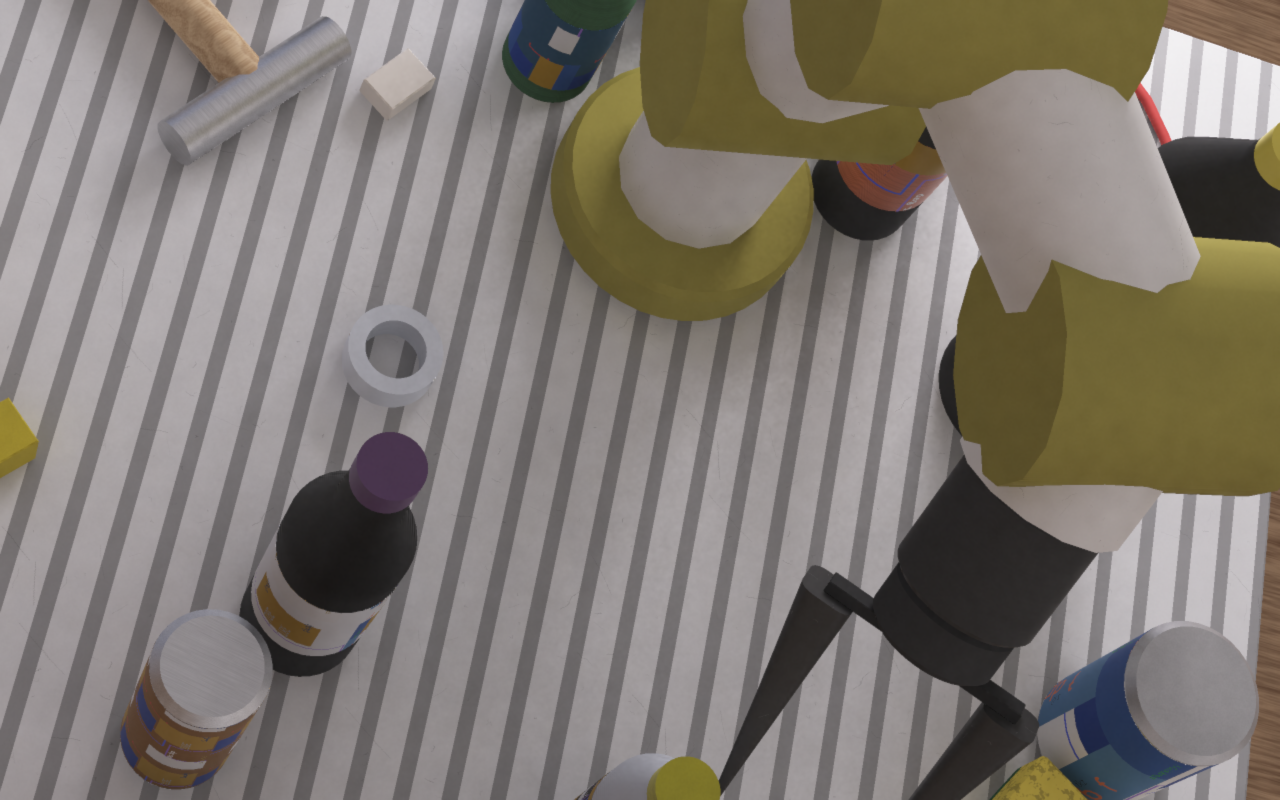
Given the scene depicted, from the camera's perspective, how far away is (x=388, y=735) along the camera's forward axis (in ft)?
4.005

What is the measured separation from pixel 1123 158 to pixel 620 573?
0.407 metres

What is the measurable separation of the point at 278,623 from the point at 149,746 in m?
0.082

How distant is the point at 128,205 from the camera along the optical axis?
127.9 centimetres

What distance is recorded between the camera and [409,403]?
4.214ft

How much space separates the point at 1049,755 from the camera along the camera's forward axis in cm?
130.6

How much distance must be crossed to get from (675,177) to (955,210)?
0.223 m

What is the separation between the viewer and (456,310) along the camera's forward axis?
1.312 m

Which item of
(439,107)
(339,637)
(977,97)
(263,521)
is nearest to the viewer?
(977,97)

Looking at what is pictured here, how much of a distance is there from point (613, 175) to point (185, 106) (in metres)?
0.227

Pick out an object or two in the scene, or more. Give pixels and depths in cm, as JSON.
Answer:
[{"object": "block", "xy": [397, 84], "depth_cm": 133.3}, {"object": "hammer", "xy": [240, 74], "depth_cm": 129.7}]

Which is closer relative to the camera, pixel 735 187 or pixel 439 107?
pixel 735 187

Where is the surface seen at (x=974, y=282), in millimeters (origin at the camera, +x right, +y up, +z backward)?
(143, 50, -1064)

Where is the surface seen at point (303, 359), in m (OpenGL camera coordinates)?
(-0.173, 0.021, -1.277)

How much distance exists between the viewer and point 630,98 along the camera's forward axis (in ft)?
4.421

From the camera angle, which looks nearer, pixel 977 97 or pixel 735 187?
pixel 977 97

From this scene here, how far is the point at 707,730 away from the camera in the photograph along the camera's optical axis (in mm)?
1270

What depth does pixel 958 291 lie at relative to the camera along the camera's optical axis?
1406mm
